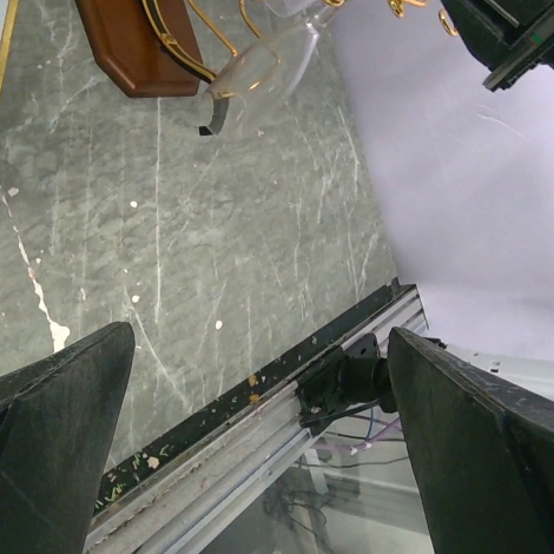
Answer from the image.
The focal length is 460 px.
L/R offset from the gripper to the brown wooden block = 14.0 cm left
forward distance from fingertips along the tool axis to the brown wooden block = 38.1 cm
